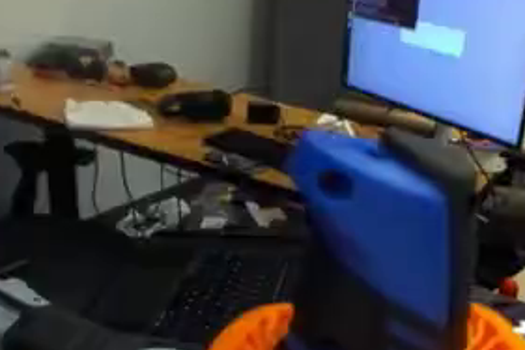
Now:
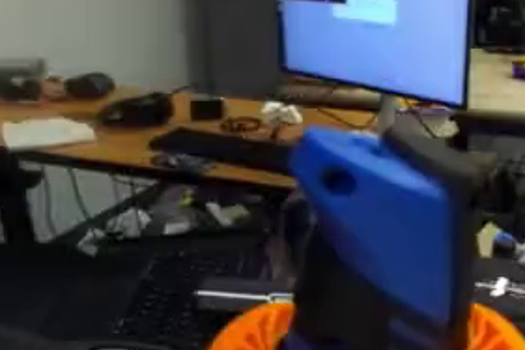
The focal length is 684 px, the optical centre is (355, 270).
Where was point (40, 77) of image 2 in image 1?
[106, 60]
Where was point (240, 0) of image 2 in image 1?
[307, 10]
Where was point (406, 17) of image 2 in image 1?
[471, 51]
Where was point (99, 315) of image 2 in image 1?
[141, 305]
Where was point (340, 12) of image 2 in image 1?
[408, 37]
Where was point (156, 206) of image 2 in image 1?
[197, 199]
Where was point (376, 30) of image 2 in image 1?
[441, 60]
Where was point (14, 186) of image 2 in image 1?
[66, 161]
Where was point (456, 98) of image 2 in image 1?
[512, 138]
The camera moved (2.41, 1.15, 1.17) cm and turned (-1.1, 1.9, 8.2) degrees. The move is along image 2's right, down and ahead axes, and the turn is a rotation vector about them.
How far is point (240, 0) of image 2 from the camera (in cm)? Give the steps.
Match in image 1: (307, 10)
Lens distortion: small
With the camera's turn undone = (307, 10) rotated by (1.1, -1.9, -8.2) degrees = (246, 5)
Parallax in x = 246 - 240 = 6 px, too small to triangulate
Estimated depth ~ 302.3 cm
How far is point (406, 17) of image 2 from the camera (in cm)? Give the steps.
Match in image 1: (471, 51)
Lens distortion: small
With the camera's turn undone = (471, 51) rotated by (1.1, -1.9, -8.2) degrees = (415, 25)
Parallax in x = 415 - 406 = 9 px, too small to triangulate
Estimated depth ~ 141.8 cm
